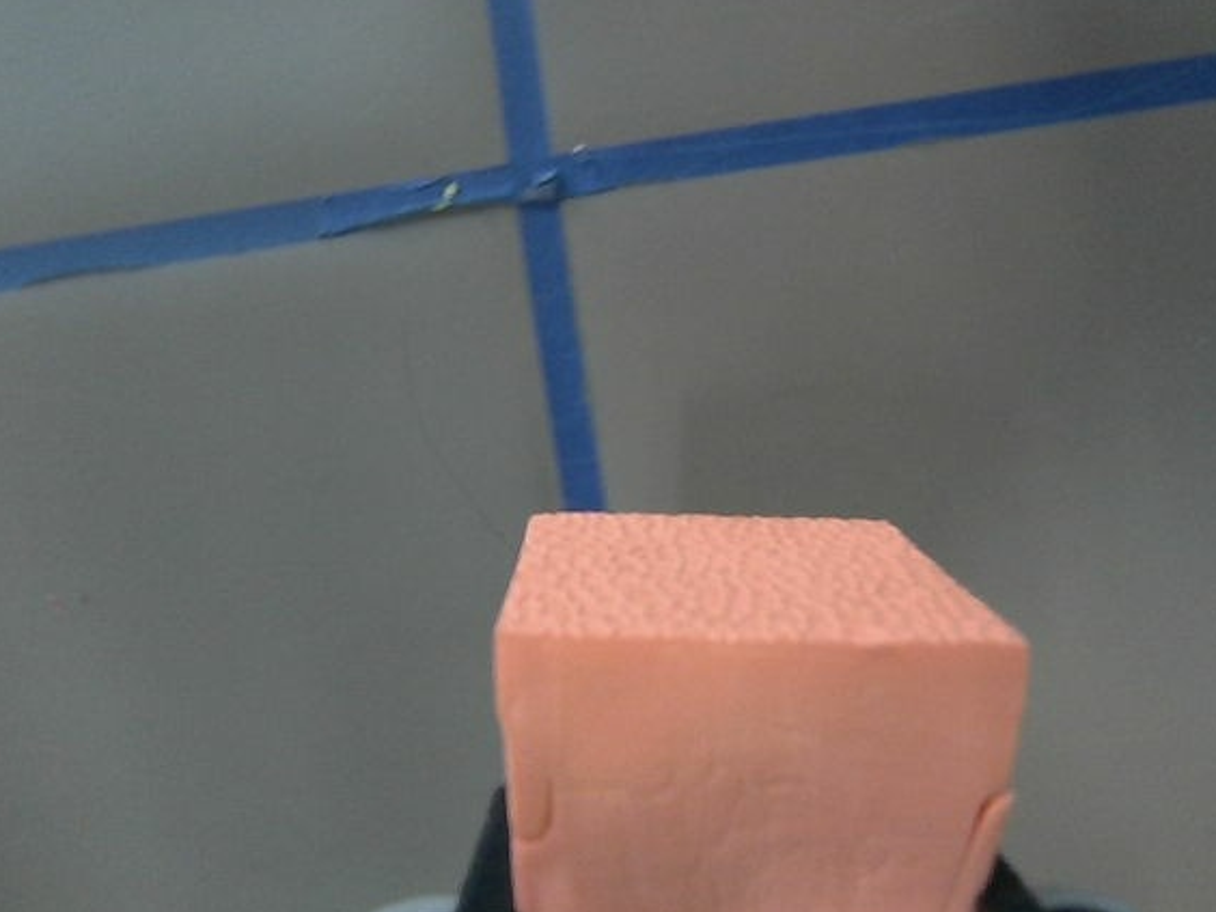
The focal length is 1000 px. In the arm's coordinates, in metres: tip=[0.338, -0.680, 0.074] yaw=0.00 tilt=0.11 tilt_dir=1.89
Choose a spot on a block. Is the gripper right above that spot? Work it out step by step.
Block: at (760, 714)
Spot straight below the gripper: (721, 836)
Error right in the picture ≈ 0.004 m
Error up in the picture ≈ 0.030 m
Picture right, in the arm's axes = (cos(yaw), sin(yaw)) = (cos(0.00), sin(0.00)) = (1.000, 0.000)
Picture up, in the arm's axes = (-sin(yaw), cos(yaw)) = (0.000, 1.000)
Move = error right × picture right + error up × picture up = 0.004 × (1.000, 0.000) + 0.030 × (0.000, 1.000) = (0.004, 0.030) m
Goal = tip + move = (0.338, -0.680) + (0.004, 0.030) = (0.342, -0.650) m
Distance to move = √(0.004² + 0.030²) = 0.030 m
Lined up (within 0.02 m)? 0.030 ≥ 0.02, so no
